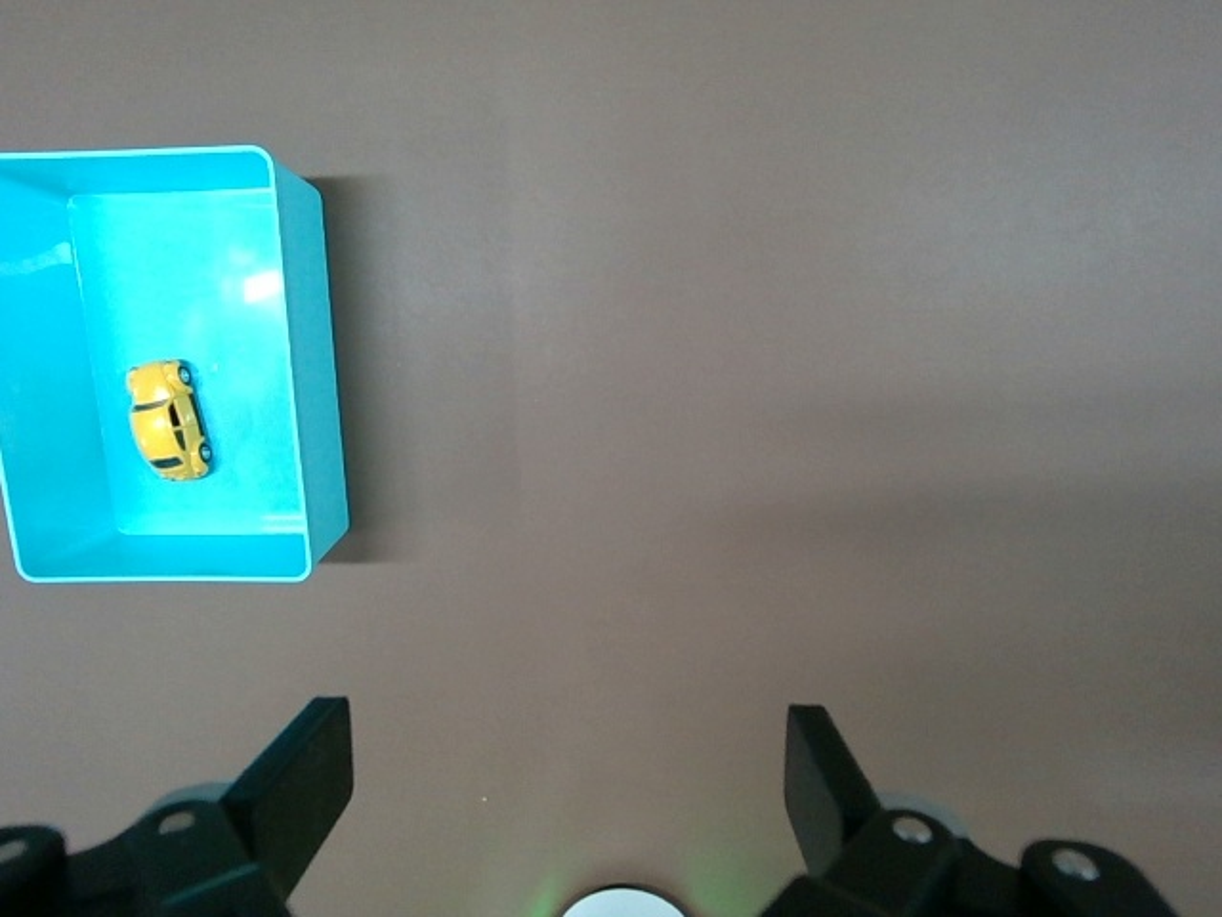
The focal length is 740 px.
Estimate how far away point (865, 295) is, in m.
0.616
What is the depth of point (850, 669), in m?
0.678
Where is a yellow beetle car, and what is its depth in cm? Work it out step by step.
Position in the image: (167, 428)
Endpoints: (151, 364), (182, 480)
Apparent span = sqrt((182 - 151)^2 + (480 - 364)^2) = 120 px
Physical span: about 10.3 cm
Depth = focal length * physical span / apparent span = 740 * 10.3 / 120 = 63.5 cm
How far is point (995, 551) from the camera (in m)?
0.652
